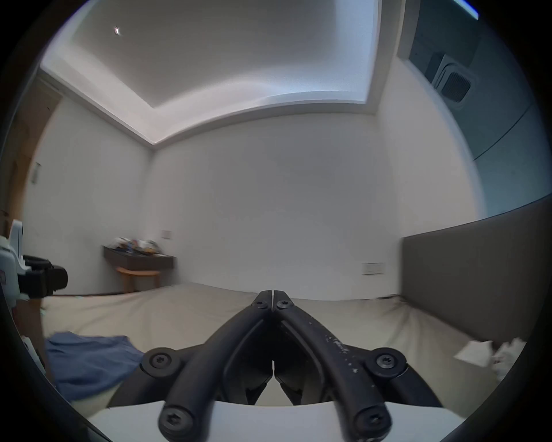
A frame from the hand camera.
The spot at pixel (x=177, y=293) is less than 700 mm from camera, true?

no

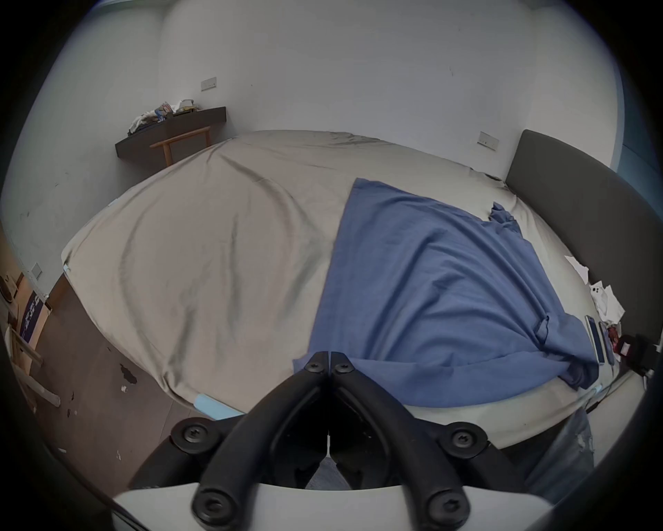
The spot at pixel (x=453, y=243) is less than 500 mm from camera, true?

yes

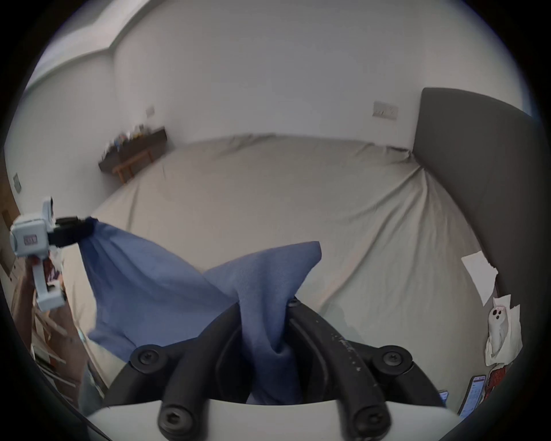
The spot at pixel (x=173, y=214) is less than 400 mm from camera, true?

no

